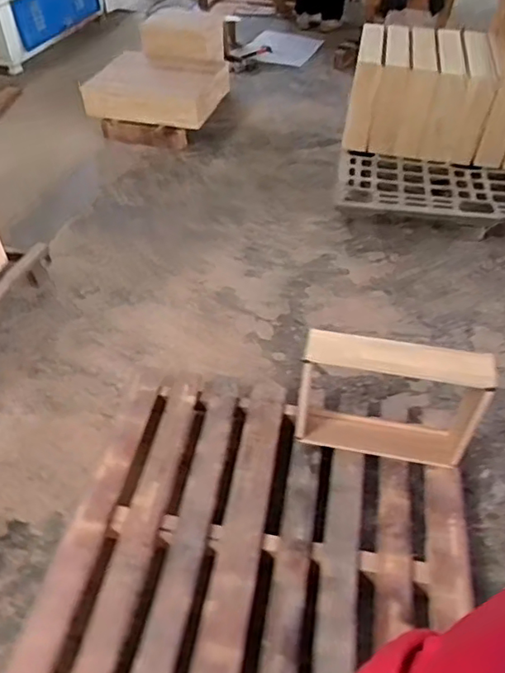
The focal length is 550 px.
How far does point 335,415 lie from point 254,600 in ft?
1.782

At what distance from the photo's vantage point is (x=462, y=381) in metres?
1.258

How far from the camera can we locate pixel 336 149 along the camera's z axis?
8.438 ft

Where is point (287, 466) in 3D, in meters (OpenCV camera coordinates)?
(0.094, 0.356, 1.494)

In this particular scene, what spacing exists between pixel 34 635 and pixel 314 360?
88.5 centimetres

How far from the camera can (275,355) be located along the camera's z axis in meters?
1.935

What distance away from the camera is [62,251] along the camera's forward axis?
2.183 metres

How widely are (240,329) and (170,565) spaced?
3.016ft

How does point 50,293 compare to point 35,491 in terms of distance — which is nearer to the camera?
point 35,491

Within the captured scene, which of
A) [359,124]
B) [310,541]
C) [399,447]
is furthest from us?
[359,124]

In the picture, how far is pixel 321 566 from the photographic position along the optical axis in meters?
1.323

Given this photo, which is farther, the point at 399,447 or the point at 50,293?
the point at 50,293

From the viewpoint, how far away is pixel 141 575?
4.333 feet

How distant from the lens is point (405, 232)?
97.63 inches

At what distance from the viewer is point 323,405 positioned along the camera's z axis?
166.0 cm

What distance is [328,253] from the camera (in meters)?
2.310

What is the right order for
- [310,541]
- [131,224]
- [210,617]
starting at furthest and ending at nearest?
[131,224] → [310,541] → [210,617]

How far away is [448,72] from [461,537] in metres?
1.783

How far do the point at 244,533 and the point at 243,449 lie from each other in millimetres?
252

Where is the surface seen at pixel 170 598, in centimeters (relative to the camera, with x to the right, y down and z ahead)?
(-19.1, 61.2, 126.8)

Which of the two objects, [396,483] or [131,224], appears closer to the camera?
[396,483]

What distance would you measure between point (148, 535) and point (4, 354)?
0.875 meters

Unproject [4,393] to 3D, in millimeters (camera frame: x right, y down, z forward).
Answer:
(-795, 184, 1754)
